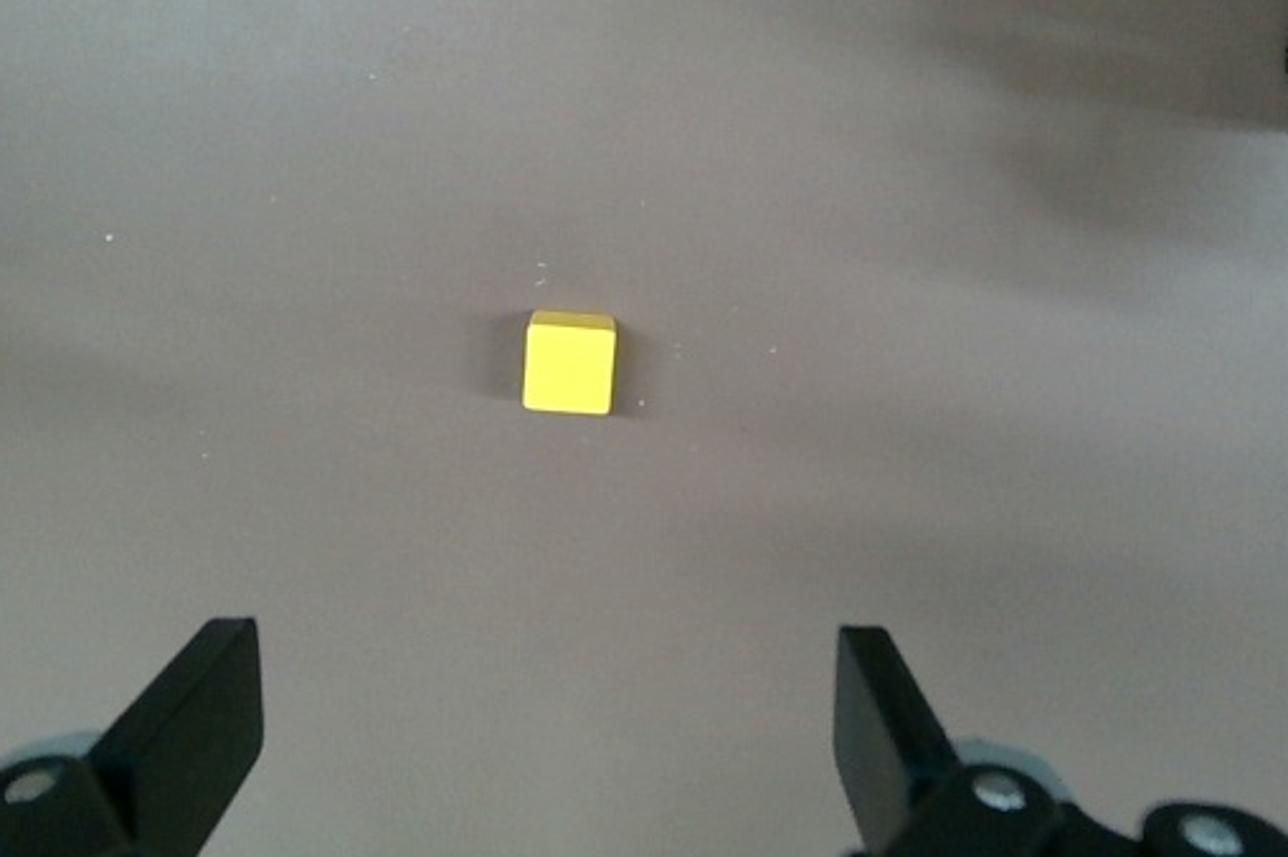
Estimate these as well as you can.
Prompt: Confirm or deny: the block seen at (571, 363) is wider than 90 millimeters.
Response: no

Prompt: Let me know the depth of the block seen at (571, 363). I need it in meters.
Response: 0.560 meters

